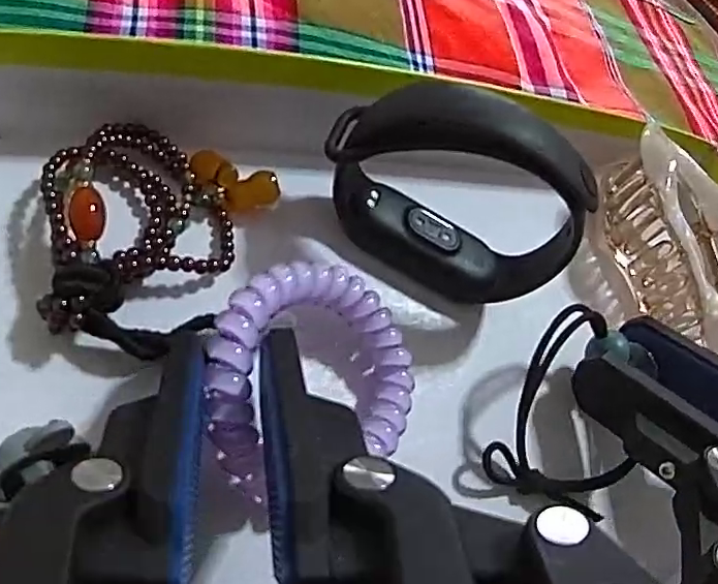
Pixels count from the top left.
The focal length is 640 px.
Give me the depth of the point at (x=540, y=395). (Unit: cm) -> Roughly 17.4 cm from the viewpoint.
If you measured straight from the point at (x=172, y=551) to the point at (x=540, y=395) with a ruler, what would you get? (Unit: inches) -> Around 5.0 in.
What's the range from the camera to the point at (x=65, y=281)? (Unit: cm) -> Roughly 11.4 cm from the viewpoint.
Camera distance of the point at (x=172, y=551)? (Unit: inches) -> Looks like 2.7 in.
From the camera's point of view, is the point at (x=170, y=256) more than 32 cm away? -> nope
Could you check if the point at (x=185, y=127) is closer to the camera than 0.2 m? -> yep
